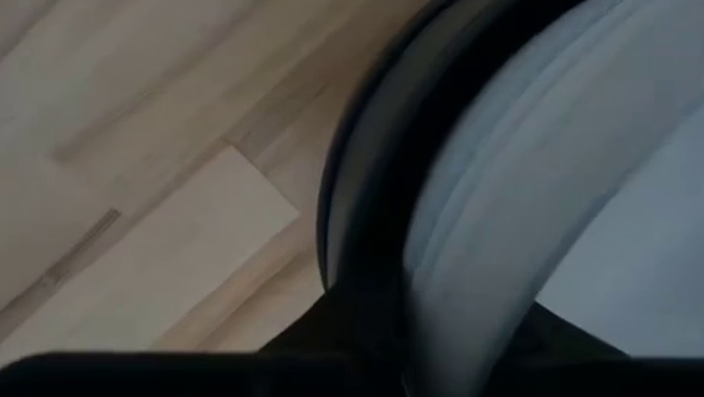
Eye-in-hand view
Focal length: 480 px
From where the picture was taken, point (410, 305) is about 82 millimetres away.
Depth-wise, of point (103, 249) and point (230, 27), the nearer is point (230, 27).
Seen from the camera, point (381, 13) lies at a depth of 175 millimetres.
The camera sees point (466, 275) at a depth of 74 millimetres.
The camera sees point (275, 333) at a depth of 225 millimetres.
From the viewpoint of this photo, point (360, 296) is 76 millimetres away.
